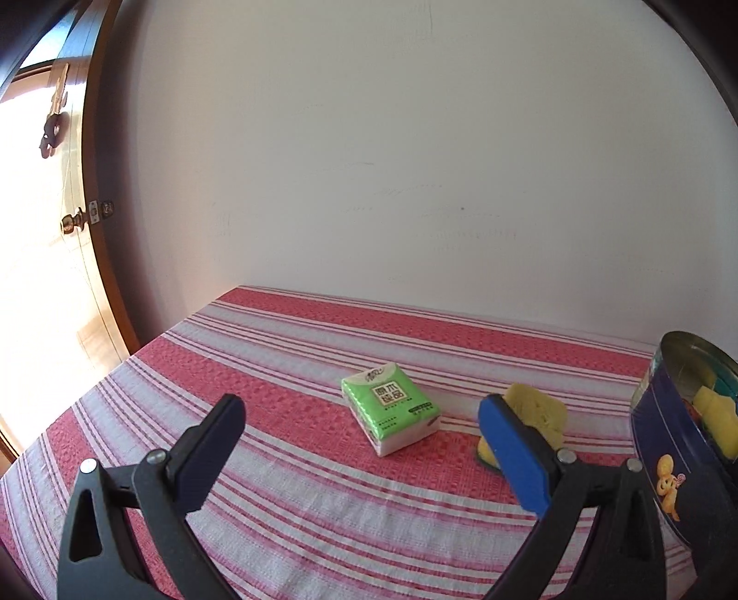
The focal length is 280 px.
In the actual world, the spot at pixel <532, 382> is how far from the spot at pixel <493, 203>? A rough figure will do. -> It's about 0.18 m.
Quick one: how much further out is the spot at pixel <130, 201> than the spot at pixel <493, 203>? A rough figure will do. -> Around 0.18 m deeper.
I'm trying to tell which is farther from the camera, the spot at pixel <598, 263> or the spot at pixel <209, 177>. -> I'd go with the spot at pixel <209, 177>.
